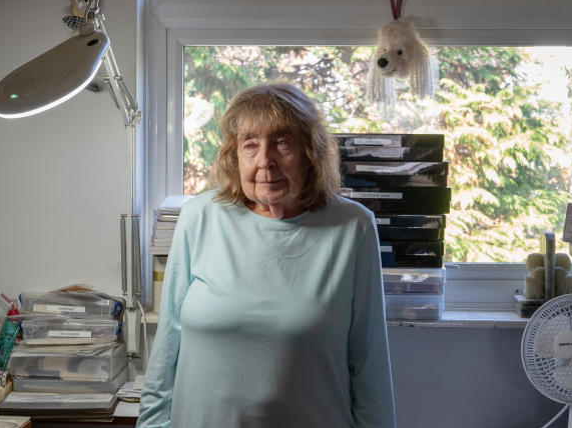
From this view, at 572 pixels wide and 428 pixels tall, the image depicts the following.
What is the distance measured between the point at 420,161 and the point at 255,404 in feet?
3.44

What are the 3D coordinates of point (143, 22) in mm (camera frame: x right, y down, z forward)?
(-402, -540, 2718)

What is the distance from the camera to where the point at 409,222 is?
2506 mm

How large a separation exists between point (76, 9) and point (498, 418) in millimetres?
1585

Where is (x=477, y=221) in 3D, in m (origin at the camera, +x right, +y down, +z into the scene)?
(0.54, 0.02, 2.76)

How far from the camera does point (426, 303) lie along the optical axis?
8.23 ft

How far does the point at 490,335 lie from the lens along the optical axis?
2623mm

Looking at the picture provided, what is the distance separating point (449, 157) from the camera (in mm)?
2762

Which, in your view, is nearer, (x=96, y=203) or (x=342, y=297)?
(x=342, y=297)

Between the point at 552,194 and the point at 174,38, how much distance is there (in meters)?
1.16

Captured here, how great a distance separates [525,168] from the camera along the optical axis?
2.76 m

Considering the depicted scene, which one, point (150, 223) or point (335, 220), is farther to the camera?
point (150, 223)

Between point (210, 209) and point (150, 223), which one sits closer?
point (210, 209)

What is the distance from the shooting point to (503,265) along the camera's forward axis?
2744 mm

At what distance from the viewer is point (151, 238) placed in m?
2.68

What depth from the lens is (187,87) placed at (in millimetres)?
2776

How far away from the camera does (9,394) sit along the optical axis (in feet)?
7.77

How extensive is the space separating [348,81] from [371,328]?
3.72 feet

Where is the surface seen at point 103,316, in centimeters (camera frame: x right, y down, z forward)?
(-47, 27, 248)

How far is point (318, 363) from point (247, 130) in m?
0.46

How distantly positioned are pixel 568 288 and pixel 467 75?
2.19ft
